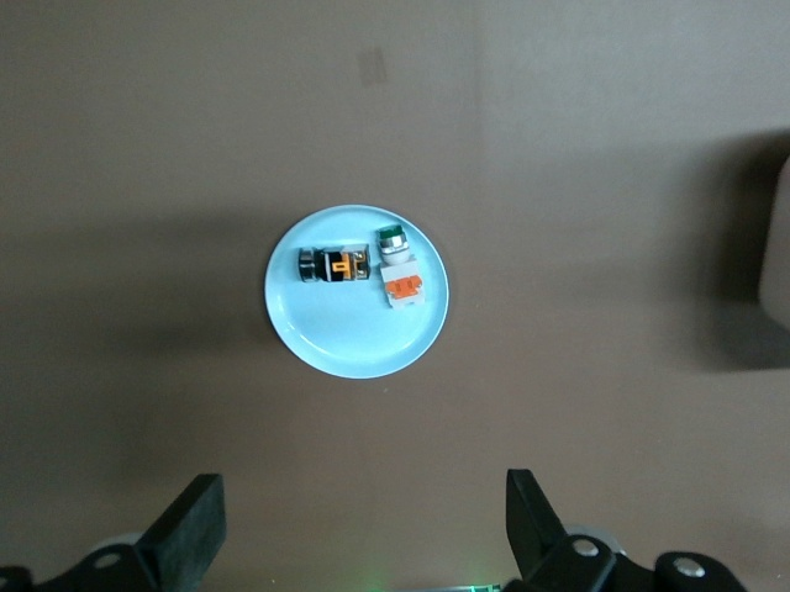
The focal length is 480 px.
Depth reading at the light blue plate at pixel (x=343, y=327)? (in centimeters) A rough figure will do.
51 centimeters
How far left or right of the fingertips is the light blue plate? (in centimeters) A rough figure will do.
Left by 5 centimeters
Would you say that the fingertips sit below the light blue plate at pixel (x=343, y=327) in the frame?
Yes
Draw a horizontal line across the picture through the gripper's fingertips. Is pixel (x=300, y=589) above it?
No
